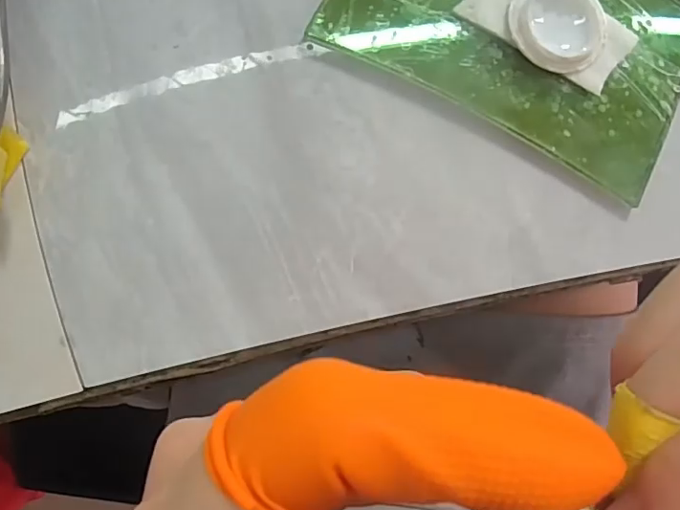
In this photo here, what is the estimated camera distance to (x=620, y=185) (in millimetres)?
157

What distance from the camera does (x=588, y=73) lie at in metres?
0.149

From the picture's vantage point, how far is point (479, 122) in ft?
0.512

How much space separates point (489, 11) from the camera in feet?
0.478

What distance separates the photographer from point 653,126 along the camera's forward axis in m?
0.154

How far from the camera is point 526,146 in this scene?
6.18 inches

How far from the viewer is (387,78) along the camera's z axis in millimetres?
154
